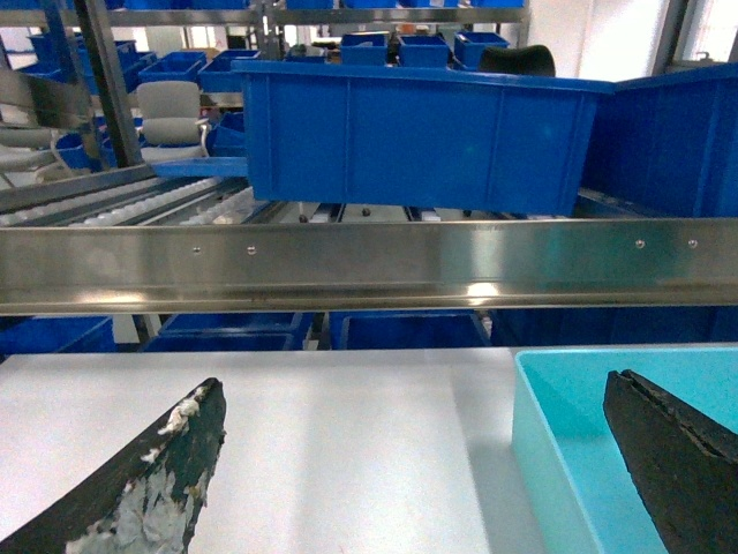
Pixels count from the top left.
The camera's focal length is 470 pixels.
Please compare the spot at (22, 417) and the spot at (514, 139) and say which is nearer to the camera.
The spot at (22, 417).
Distance of the spot at (700, 161) from camera < 20cm? (yes/no)
No.
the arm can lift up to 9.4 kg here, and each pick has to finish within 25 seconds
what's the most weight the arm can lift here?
9.4 kg
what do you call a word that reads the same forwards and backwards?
it's called a palindrome, like 'level'.
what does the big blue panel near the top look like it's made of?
it looks like it's made of plastic.
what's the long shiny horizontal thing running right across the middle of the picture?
a metal beam
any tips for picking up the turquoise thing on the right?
grip it gently by the rim
